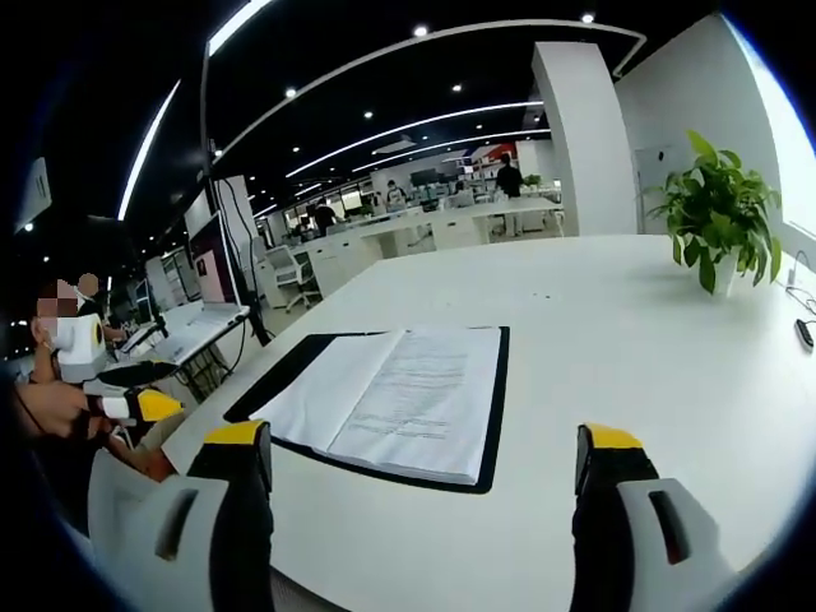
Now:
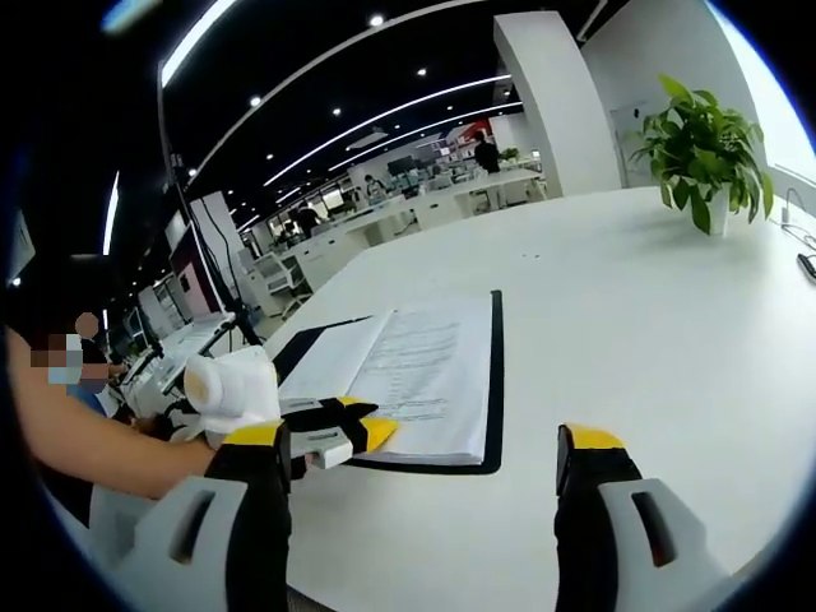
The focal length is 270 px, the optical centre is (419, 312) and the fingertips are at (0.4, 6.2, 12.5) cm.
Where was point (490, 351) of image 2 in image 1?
[493, 383]
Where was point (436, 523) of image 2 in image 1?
[430, 531]
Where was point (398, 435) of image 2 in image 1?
[402, 449]
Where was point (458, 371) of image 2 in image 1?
[463, 399]
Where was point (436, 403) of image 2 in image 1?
[440, 425]
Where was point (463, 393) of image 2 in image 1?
[465, 419]
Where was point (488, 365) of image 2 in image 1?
[491, 396]
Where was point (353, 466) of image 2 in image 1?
[357, 473]
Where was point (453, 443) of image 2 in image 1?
[452, 463]
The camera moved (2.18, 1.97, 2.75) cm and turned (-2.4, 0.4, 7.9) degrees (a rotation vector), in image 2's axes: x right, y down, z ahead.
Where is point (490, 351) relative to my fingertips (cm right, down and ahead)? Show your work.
Same point in image 1: (493, 383)
Lens distortion: too large to triangulate
Estimated depth ≈ 31.6 cm
Right of the camera ≈ 8.6 cm
Down from the camera ≈ 4.7 cm
From the fingertips = (right, down, depth) − fingertips = (8.6, 4.7, 31.6) − (0.4, 6.2, 12.5) = (8.2, -1.5, 19.1) cm
If I closed now, would that point be between the fingertips? no
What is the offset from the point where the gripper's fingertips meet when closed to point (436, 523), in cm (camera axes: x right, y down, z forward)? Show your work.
Same point in image 1: (430, 531)
Lens distortion: too large to triangulate
Estimated depth ≈ 16.7 cm
Right of the camera ≈ 1.4 cm
Down from the camera ≈ 17.0 cm
From the fingertips = (right, down, depth) − fingertips = (1.4, 17.0, 16.7) − (0.4, 6.2, 12.5) = (1.0, 10.8, 4.2) cm
If I closed now, would that point be between the fingertips? no
